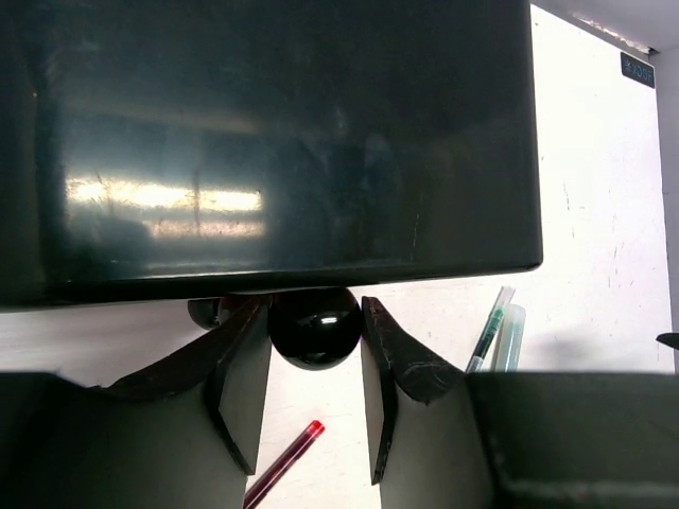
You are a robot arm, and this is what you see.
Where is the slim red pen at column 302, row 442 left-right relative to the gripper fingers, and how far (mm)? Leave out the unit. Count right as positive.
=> -15
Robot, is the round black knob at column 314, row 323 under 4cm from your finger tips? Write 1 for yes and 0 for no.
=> 1
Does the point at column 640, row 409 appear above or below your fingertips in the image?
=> below
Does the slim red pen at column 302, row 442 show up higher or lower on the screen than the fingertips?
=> lower
